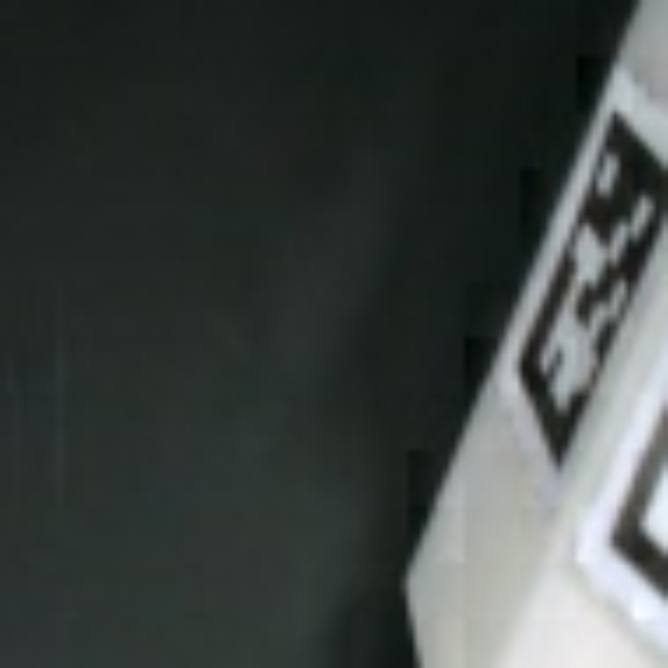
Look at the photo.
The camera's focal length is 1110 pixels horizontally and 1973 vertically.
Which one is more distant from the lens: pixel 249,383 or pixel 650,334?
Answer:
Pixel 249,383.
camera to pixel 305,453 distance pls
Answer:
0.143 metres.
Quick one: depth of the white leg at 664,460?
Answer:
0.115 metres.
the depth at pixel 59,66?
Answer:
0.132 metres.
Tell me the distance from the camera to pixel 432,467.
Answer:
0.145 metres.
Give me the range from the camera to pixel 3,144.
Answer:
0.133 metres.
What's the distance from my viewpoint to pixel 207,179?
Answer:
0.136 metres.
